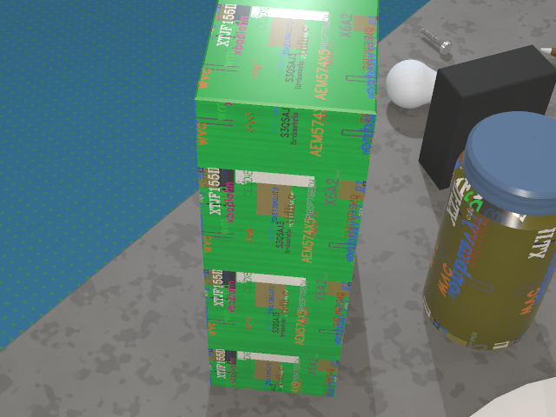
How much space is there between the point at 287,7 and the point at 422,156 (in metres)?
0.236

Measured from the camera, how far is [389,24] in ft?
5.957

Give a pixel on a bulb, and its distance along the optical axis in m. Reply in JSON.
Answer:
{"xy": [410, 83], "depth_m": 0.571}

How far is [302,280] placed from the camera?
14.69 inches

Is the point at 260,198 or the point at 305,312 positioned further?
the point at 305,312

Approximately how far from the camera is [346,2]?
0.342 metres

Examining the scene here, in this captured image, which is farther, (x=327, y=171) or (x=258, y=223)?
(x=258, y=223)

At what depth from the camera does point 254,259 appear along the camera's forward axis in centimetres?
36.5

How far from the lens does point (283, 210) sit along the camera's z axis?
0.341 meters

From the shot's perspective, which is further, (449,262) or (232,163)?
(449,262)

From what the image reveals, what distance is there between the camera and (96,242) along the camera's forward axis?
1401 millimetres

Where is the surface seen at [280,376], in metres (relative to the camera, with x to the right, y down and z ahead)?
(0.001, 0.084, 0.434)

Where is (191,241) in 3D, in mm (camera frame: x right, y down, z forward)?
(-51, 19, 511)

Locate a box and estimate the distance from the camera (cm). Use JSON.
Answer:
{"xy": [283, 184], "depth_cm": 33.0}

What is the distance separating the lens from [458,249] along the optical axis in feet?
1.372

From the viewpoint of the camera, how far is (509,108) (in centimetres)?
51.1

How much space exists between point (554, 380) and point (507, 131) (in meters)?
0.132

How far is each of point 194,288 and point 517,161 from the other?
0.643 feet

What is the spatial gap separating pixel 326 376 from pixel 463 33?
332mm
